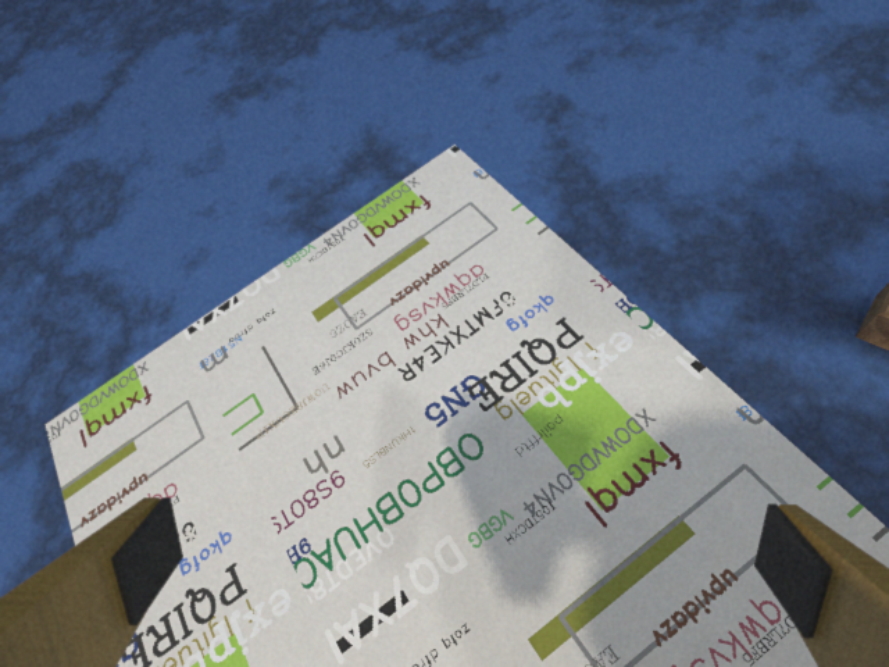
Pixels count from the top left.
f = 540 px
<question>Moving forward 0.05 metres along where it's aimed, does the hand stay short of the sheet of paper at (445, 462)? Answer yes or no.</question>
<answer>Yes</answer>
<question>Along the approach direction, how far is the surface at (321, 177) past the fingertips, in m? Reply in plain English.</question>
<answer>Only counting the approach direction, the surface at (321, 177) is forward of the fingertip plane by 0.186 metres.</answer>
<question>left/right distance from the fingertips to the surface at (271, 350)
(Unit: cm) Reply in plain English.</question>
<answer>Seen from the wrist camera, the surface at (271, 350) is offset from the fingertips by 7.6 centimetres to the left.</answer>
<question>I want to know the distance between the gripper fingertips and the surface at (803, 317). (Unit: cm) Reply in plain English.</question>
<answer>From the end effector fingertips to the surface at (803, 317) it is 14.5 centimetres.</answer>
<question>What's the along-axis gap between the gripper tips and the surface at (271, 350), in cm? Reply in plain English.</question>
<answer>For the fingertips to be even with the surface at (271, 350), the arm must advance 12.2 centimetres.</answer>
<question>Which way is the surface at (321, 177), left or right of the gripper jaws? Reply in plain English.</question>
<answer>In the photo, the surface at (321, 177) is found to the left of the gripper.</answer>
